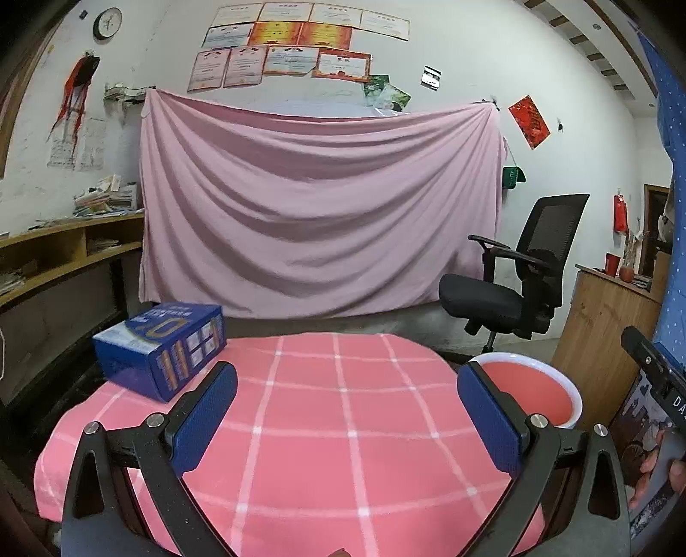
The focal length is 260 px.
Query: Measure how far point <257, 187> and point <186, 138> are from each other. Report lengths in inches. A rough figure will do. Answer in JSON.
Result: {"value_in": 17}
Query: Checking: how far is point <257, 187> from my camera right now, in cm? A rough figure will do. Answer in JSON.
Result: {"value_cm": 103}
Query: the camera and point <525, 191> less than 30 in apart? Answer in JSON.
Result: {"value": false}
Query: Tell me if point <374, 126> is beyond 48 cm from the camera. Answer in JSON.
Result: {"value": true}
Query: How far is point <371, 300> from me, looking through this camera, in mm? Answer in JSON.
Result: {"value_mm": 1258}
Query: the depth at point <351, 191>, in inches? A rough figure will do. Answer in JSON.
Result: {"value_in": 44}
